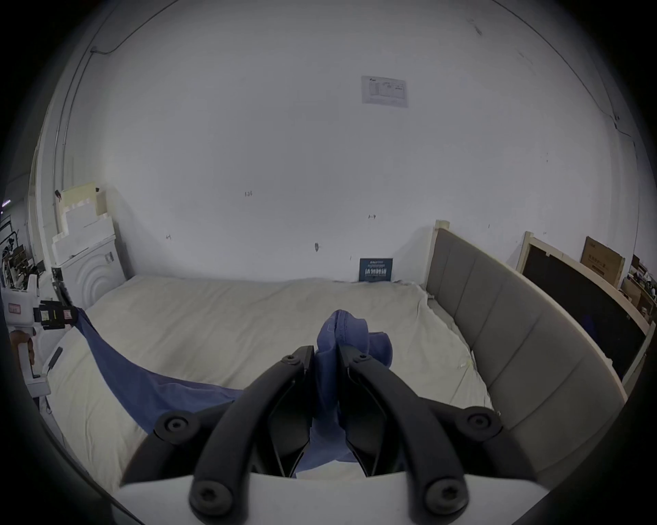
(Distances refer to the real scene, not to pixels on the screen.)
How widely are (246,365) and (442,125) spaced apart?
4.270ft

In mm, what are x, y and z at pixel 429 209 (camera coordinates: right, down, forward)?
(509, -275, 880)

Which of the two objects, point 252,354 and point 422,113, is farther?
point 422,113

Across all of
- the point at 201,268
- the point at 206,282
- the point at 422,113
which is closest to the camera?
the point at 422,113

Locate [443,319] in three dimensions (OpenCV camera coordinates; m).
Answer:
(0.432, 0.211, 0.632)

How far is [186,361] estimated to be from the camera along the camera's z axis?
476mm

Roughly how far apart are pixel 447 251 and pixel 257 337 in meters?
0.818

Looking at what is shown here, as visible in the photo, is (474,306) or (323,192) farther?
(323,192)

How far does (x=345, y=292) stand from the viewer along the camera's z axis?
2.925ft

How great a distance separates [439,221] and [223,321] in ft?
3.479

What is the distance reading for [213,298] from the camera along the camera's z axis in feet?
2.736

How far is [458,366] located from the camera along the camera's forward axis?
1.456 feet

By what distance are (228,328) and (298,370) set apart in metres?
0.710

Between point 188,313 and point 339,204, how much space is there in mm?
864

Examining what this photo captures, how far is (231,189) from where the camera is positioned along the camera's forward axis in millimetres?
869

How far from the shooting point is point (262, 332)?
0.641 m

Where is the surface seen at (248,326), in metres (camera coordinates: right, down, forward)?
(-0.304, 0.239, 0.671)

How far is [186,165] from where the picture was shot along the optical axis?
806 mm

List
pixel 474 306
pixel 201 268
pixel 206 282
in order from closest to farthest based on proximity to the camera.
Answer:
1. pixel 474 306
2. pixel 206 282
3. pixel 201 268

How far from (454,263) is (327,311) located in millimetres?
542

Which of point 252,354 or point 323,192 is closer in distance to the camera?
point 252,354

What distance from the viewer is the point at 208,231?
3.142ft

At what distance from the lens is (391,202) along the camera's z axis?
879 millimetres
